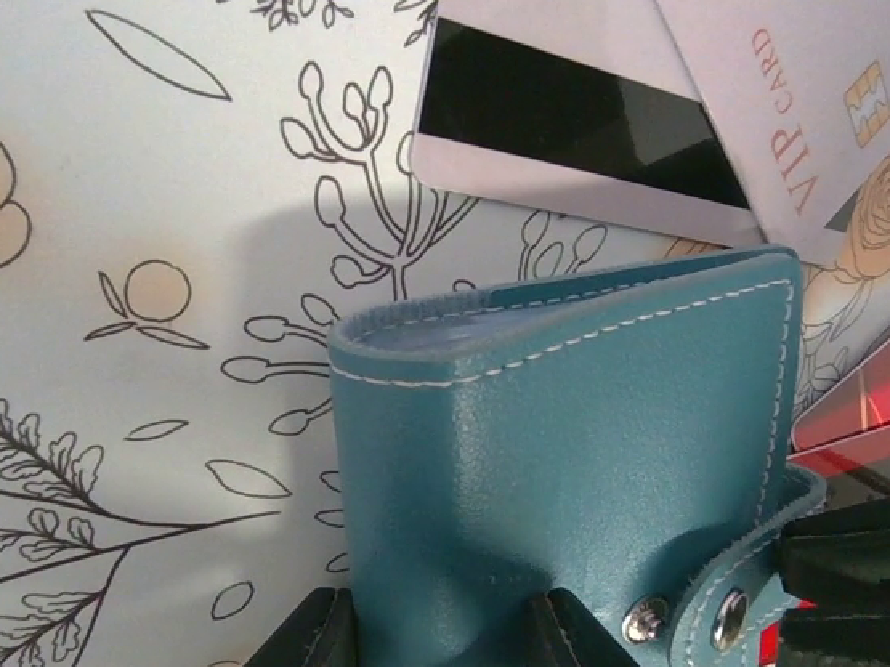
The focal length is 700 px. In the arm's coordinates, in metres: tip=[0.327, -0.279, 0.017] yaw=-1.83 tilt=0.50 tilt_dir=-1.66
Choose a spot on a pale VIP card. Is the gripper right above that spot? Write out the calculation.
Pale VIP card: pixel (821, 71)
Going straight down, the gripper lands at: (444, 625)
Error right in the image ≈ 0.071 m
Error up in the image ≈ 0.072 m
Image right, in the arm's axes = (cos(yaw), sin(yaw)) = (cos(-1.83), sin(-1.83)) = (-0.256, -0.967)
Image up, in the arm's axes = (-sin(yaw), cos(yaw)) = (0.967, -0.256)
Move = error right × image right + error up × image up = 0.071 × (-0.256, -0.967) + 0.072 × (0.967, -0.256) = (0.051, -0.087) m
New position = tip + move = (0.327, -0.279) + (0.051, -0.087) = (0.378, -0.366) m
Distance to move = √(0.051² + (-0.087)²) = 0.101 m
Lined up (within 0.02 m)? 0.101 ≥ 0.02, so no
